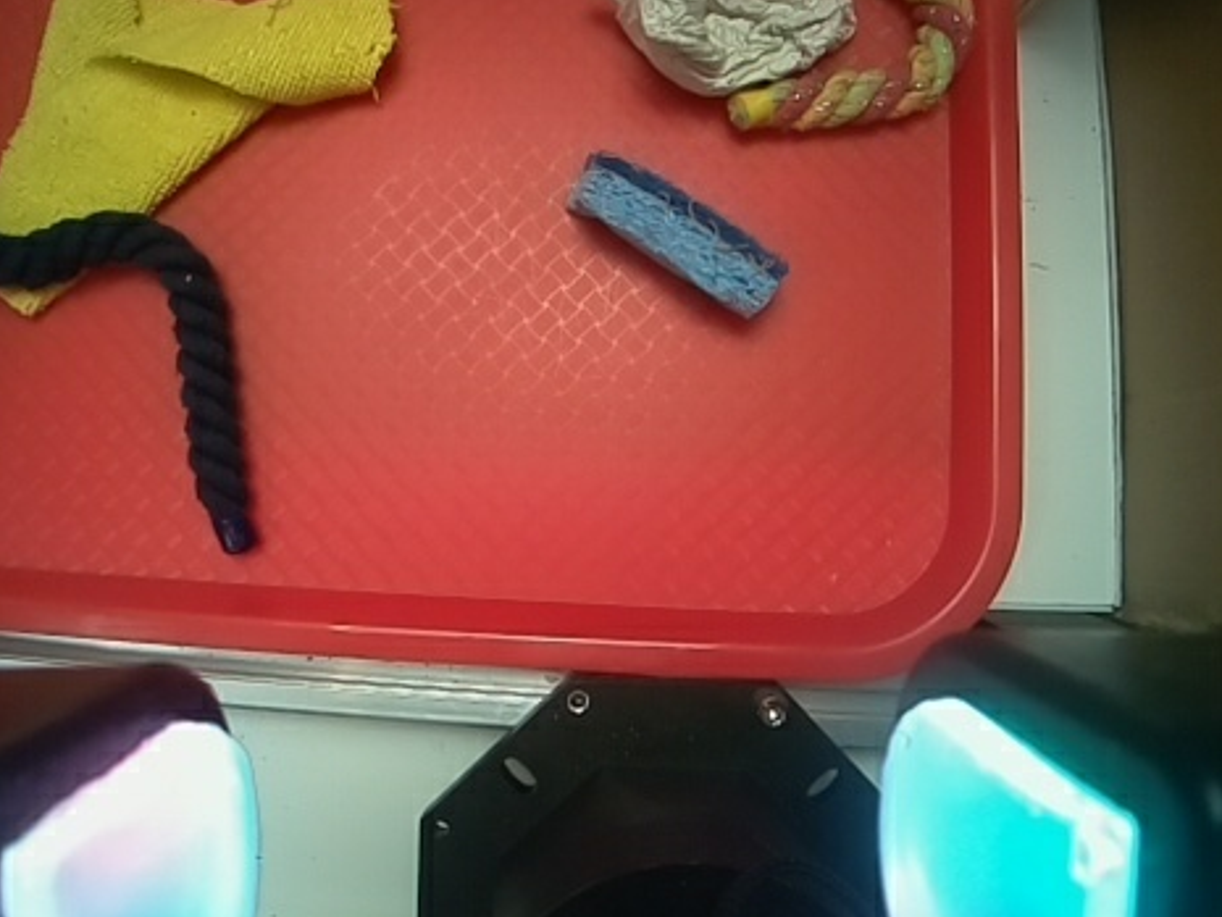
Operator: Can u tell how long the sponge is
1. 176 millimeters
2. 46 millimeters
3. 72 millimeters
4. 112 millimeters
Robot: 3
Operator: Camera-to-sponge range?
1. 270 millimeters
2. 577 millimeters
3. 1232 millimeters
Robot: 1
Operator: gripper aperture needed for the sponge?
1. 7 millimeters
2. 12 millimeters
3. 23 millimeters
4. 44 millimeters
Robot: 3
